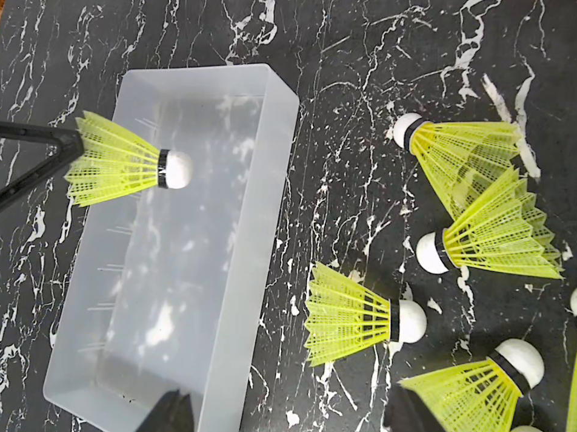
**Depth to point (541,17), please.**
It's 284 millimetres away.

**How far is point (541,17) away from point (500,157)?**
roughly 106 millimetres

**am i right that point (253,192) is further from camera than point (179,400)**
yep

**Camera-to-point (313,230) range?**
341 millimetres.

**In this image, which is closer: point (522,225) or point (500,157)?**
Point (522,225) is closest.

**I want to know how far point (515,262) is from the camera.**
Estimated at 238 millimetres.

